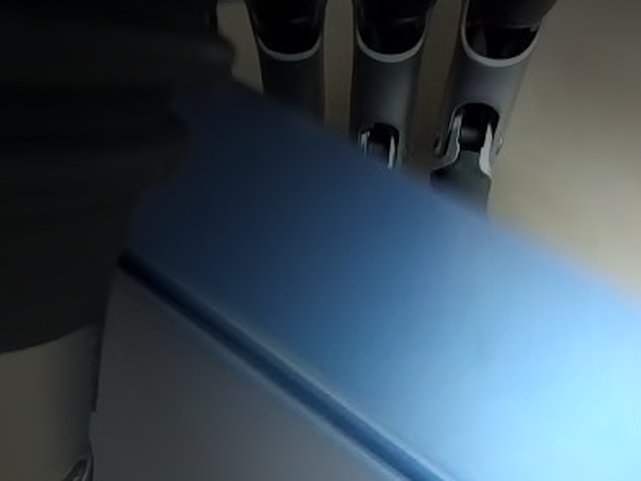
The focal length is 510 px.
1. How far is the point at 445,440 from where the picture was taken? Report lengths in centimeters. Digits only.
7.6
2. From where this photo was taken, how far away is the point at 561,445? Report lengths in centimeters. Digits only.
7.9
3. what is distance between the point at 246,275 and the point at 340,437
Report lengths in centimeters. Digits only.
2.9
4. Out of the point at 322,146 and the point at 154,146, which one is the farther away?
point at 322,146
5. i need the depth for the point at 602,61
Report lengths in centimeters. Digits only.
16.6
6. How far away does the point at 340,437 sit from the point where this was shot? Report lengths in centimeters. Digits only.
7.7
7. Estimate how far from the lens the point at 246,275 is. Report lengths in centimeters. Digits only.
8.6
